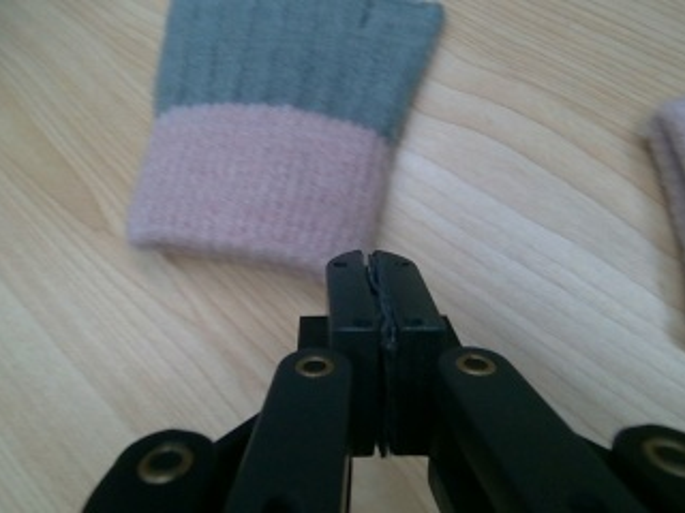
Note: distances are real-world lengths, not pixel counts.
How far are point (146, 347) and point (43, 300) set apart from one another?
0.144ft

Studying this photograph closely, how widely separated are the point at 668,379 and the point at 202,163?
16.0 cm

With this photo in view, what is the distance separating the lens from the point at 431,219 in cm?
15.6

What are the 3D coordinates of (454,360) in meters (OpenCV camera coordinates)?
(0.017, 0.016, 0.071)

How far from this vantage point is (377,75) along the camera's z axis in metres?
0.17

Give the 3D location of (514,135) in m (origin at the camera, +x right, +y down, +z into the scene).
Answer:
(0.059, -0.042, 0.162)

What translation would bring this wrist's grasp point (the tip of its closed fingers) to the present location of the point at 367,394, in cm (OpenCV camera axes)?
(-0.1, 1.6, -3.5)

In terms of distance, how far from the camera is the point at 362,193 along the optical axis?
0.514 ft

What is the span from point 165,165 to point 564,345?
14.4 cm

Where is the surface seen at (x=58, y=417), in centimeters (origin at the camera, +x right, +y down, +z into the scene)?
(-9.2, 5.2, 14.6)

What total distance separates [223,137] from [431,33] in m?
0.09

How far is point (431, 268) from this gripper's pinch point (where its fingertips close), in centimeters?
4.4

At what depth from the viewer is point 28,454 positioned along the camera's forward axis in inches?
5.66

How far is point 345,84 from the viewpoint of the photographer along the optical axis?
0.549ft

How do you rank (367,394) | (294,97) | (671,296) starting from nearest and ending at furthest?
(367,394) < (671,296) < (294,97)

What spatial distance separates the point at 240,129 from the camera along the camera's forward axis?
167 millimetres

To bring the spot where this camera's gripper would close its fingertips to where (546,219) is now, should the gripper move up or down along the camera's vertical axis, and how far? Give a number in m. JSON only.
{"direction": "up", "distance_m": 0.019}

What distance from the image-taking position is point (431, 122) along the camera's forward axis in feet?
0.55

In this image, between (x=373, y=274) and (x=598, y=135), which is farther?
(x=598, y=135)

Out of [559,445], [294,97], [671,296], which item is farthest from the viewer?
[294,97]

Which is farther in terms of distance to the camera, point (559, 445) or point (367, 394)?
point (367, 394)

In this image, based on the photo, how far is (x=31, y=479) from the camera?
141 mm

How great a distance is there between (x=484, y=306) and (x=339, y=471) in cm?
10.4

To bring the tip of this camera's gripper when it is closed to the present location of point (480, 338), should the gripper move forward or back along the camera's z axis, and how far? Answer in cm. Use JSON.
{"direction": "forward", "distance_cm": 3.0}

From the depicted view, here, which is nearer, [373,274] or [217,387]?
[373,274]

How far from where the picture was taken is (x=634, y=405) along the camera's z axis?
0.435 ft
